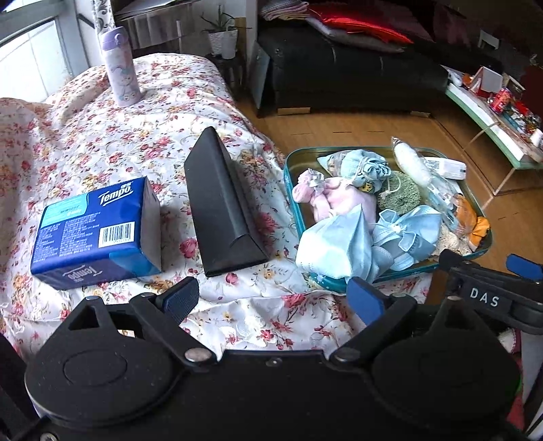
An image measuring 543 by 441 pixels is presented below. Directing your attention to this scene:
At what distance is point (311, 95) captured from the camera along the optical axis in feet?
3.221

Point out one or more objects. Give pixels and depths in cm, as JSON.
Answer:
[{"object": "tray", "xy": [291, 190], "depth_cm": 28.9}]

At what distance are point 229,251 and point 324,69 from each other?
94.5cm

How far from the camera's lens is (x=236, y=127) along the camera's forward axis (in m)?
0.370

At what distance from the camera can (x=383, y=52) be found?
2.766 feet

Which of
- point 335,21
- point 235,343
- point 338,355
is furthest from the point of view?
point 335,21

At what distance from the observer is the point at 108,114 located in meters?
0.417

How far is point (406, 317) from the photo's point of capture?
7.6 cm

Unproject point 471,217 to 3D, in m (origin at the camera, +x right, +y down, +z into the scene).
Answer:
(0.259, -0.005, 0.257)

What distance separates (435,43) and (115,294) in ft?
7.739

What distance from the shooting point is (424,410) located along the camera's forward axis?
3.6cm

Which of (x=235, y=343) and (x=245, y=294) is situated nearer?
(x=235, y=343)

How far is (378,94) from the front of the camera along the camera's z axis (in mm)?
1004

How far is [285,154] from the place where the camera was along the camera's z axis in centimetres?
91.1

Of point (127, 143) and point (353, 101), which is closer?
point (127, 143)

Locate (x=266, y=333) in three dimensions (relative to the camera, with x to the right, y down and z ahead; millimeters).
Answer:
(-6, 93, 194)

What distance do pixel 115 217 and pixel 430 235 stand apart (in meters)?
0.315

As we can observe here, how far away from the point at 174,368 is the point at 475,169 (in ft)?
4.576
